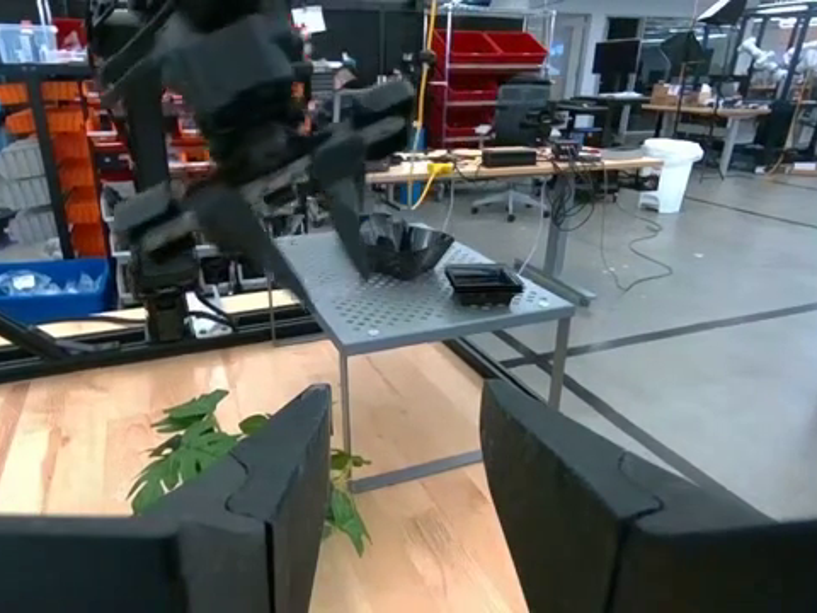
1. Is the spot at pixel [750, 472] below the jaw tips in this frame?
yes
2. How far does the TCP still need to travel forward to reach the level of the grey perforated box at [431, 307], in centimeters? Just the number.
38.4
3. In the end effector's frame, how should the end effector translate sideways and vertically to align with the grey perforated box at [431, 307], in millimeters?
right 67, down 122
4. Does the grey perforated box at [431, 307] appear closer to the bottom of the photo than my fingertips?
no
